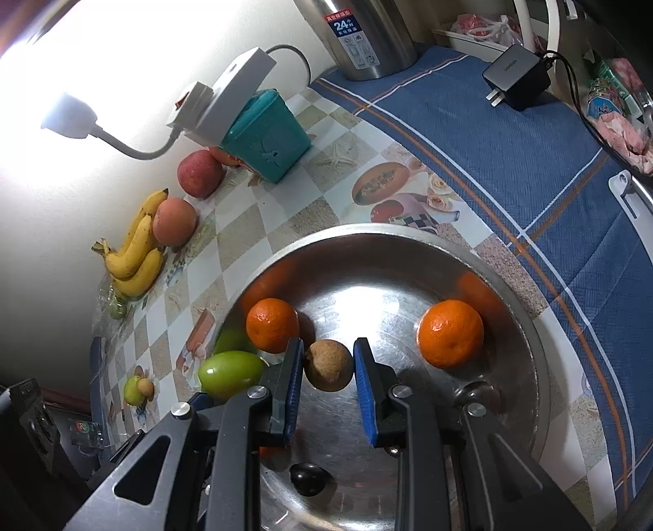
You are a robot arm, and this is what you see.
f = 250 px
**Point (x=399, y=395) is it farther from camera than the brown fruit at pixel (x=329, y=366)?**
no

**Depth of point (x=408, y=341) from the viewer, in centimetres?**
14.9 centimetres

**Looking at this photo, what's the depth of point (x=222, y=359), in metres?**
0.170 metres

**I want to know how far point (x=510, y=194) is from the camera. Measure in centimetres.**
14.0 centimetres

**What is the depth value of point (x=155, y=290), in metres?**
0.345 metres

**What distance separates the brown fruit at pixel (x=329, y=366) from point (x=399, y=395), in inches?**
1.7 inches

